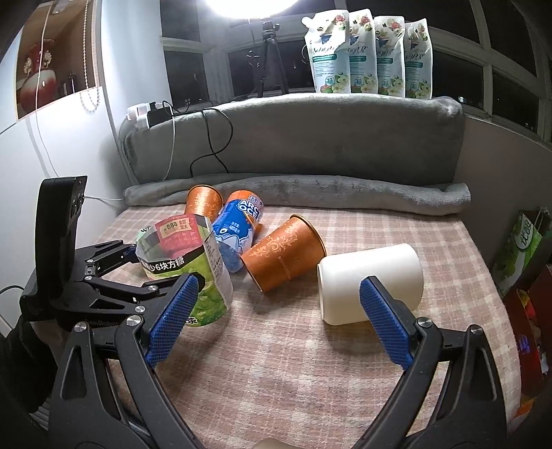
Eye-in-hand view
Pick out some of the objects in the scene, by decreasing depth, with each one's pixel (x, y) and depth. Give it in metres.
1. white power strip: [137, 114], 0.422 m
2. gray blanket: [331, 192], 0.370 m
3. orange paper cup: [204, 200], 0.355 m
4. gray blanket: [410, 142], 0.319 m
5. orange paper cup: [295, 248], 0.232 m
6. white cylindrical container: [398, 267], 0.166 m

